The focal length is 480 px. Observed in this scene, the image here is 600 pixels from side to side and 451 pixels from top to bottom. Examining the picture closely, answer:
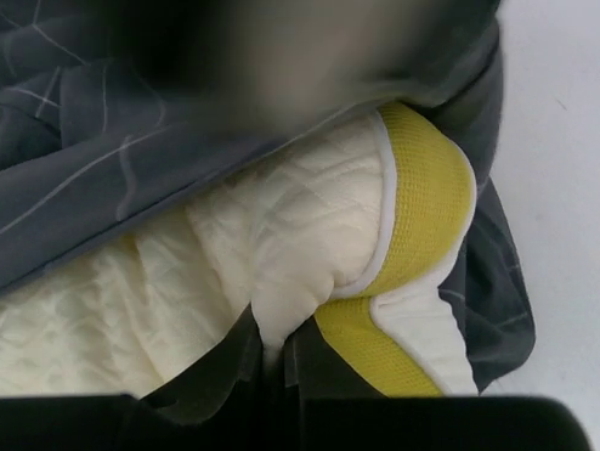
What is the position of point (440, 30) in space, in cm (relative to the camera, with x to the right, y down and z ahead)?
(2.4, -3.3, 8.3)

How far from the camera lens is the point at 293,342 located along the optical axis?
0.102m

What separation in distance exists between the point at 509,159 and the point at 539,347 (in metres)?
0.111

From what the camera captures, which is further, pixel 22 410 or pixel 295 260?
pixel 295 260

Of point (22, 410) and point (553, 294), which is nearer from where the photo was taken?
point (22, 410)

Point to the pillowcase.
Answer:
[89,142]

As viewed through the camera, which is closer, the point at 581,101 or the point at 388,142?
the point at 388,142

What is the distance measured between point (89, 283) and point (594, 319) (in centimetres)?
24.3

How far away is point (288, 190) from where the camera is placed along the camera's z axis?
0.410 ft

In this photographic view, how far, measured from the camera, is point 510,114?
11.82 inches

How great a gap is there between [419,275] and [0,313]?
15.8 cm

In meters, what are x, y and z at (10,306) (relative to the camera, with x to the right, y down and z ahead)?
(-0.112, 0.031, 0.182)

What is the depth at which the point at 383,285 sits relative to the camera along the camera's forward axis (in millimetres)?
127

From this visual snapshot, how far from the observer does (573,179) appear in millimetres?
278

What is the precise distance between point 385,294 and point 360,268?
0.074 ft

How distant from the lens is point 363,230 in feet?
0.389

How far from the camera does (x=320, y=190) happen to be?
122mm

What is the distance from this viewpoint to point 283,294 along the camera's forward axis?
0.115 meters
